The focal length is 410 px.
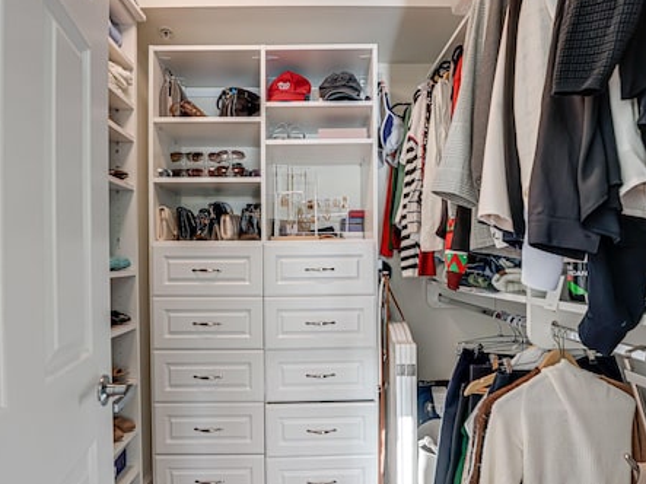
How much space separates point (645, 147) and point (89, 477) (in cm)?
106

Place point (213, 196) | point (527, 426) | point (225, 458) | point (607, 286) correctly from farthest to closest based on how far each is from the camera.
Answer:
point (213, 196), point (225, 458), point (527, 426), point (607, 286)

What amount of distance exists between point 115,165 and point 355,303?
3.80 feet

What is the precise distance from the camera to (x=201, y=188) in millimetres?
1981

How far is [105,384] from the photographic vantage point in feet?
2.58

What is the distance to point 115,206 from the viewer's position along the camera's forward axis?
5.60 feet

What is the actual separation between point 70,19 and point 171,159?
4.19ft

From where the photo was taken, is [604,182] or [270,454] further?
[270,454]

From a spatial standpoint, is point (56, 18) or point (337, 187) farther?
point (337, 187)

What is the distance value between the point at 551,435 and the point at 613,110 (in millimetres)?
762

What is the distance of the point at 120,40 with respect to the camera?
1672mm

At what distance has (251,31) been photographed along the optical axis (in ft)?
6.23

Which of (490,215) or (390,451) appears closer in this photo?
(490,215)

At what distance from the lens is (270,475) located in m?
1.66

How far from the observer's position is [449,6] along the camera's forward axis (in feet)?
5.73

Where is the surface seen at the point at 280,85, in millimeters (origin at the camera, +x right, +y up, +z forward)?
(-189, 680, 1843)

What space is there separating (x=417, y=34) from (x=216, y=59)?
92 cm

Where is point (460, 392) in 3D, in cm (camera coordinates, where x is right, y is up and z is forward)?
(43, -48, 127)

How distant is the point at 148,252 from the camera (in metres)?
1.91

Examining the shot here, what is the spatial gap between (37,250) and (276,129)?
1588 millimetres

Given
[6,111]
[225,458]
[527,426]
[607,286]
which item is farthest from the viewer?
[225,458]

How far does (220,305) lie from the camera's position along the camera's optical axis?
5.55ft

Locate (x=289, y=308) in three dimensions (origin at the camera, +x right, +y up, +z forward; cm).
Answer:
(-14, -28, 170)
